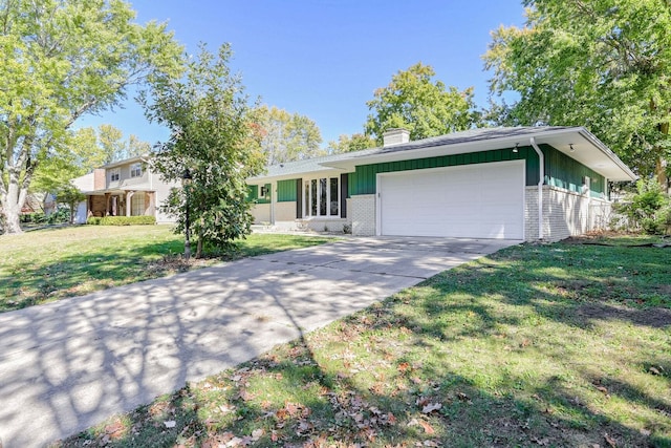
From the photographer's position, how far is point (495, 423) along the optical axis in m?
2.02

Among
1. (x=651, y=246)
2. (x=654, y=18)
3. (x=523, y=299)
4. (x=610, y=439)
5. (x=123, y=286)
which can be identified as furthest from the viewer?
(x=654, y=18)

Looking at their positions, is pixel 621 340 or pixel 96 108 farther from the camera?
pixel 96 108

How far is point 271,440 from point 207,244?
6704 mm

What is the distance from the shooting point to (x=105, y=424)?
2.15 m

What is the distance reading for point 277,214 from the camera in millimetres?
19000

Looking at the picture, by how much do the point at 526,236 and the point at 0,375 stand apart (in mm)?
10672

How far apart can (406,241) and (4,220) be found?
70.6 feet

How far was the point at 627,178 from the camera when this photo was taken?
2070 centimetres

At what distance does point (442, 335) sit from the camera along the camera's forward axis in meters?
3.26

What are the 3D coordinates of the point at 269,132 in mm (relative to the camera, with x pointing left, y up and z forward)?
(8583, 11947, 46688)

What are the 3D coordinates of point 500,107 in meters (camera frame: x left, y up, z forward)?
(-11.54, 8.13, 24.91)

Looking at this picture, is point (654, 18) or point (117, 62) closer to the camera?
point (654, 18)

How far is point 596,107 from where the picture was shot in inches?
667

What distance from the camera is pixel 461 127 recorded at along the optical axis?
27891 millimetres

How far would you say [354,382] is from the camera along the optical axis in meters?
2.53

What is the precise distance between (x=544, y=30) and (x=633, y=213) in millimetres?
8194

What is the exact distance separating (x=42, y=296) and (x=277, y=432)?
5184mm

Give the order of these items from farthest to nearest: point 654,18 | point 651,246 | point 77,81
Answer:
point 77,81 → point 654,18 → point 651,246

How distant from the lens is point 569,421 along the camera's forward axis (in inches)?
79.0

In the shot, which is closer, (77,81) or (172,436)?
(172,436)

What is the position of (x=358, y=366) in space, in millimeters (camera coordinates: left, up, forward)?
(-174, -1102, 2754)

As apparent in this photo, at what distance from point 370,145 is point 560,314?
29.6 meters
